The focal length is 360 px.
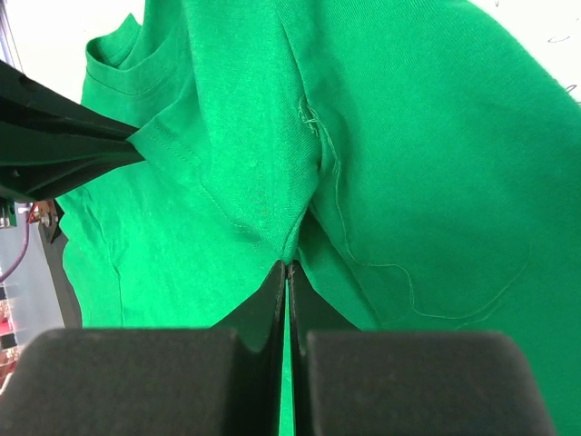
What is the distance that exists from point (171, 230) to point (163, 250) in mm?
20

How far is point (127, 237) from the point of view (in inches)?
12.22

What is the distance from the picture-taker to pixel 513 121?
0.110 metres

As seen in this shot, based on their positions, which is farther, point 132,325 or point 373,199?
point 132,325

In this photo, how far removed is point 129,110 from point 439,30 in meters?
0.238

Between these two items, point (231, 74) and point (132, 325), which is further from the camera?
point (132, 325)

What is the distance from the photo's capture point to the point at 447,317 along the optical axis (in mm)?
131

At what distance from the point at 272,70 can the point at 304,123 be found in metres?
0.031

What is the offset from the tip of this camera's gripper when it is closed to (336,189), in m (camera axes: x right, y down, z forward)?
(0.021, -0.034, 0.008)

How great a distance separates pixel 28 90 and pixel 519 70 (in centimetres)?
21.1

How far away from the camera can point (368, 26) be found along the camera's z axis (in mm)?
139

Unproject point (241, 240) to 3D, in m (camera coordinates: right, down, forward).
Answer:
(-0.029, 0.011, 0.210)

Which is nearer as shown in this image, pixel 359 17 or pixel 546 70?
pixel 546 70

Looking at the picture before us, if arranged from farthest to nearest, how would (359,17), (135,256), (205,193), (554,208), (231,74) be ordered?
1. (135,256)
2. (205,193)
3. (231,74)
4. (359,17)
5. (554,208)

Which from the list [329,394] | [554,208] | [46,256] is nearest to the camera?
[329,394]

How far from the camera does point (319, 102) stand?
15.9 cm

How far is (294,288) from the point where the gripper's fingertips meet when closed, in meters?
0.039

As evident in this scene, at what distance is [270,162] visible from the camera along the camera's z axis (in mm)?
165

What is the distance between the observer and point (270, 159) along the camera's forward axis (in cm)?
16.4

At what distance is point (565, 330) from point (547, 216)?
35mm

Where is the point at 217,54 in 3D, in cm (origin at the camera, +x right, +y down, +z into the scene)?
(-3.7, -8.4, 17.7)

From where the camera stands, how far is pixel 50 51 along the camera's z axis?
1.325 ft

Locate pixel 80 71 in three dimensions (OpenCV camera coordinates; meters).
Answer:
(-0.208, -0.149, 0.348)

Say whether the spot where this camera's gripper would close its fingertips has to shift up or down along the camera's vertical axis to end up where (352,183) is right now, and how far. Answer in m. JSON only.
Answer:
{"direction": "up", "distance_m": 0.036}

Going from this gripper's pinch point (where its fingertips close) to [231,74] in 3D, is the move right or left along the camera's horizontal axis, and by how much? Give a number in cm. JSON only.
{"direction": "left", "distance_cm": 2.8}

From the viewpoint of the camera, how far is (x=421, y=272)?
13.6 centimetres

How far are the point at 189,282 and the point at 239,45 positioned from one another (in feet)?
0.517
